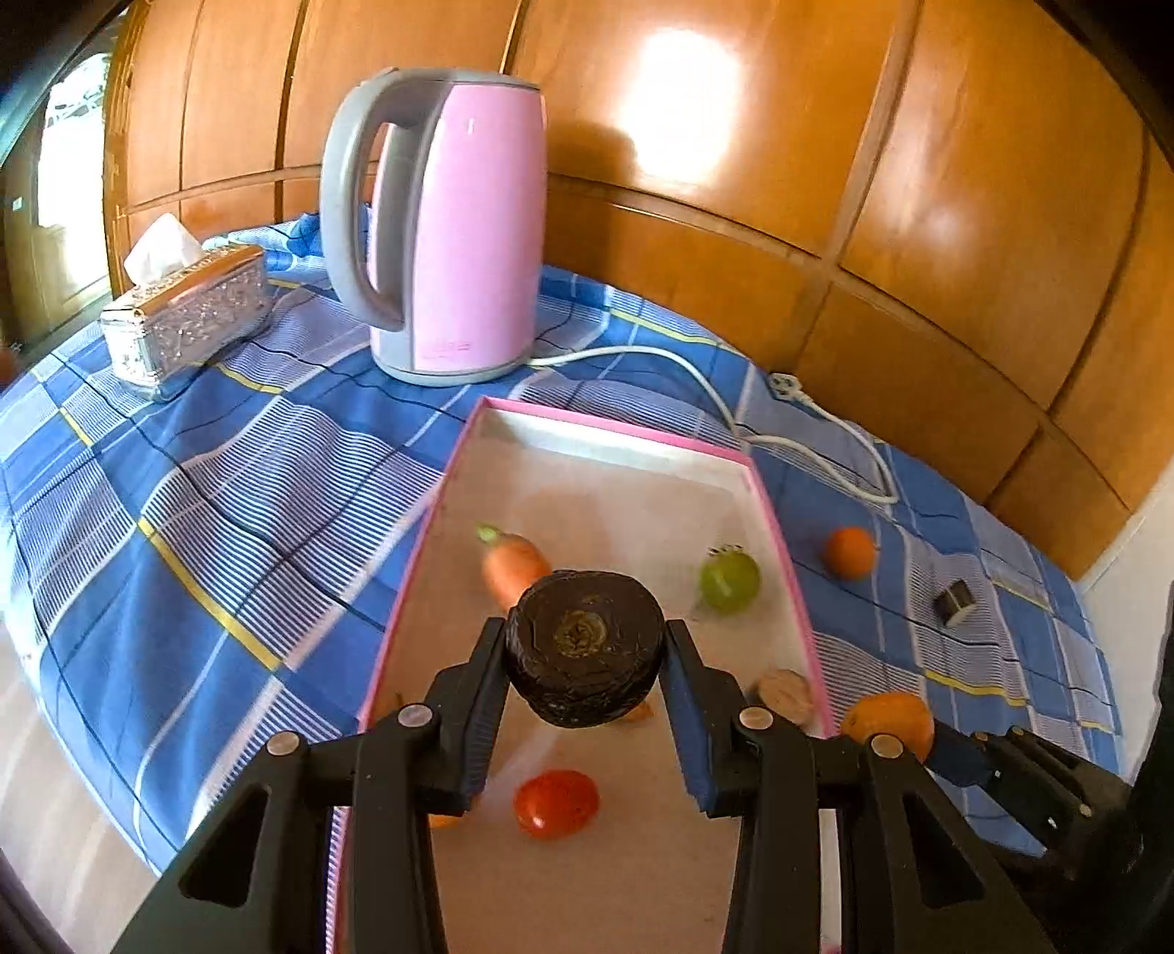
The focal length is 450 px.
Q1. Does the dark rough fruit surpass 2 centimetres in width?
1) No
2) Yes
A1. 2

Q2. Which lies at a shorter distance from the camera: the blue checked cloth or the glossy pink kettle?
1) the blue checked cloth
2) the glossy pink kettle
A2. 1

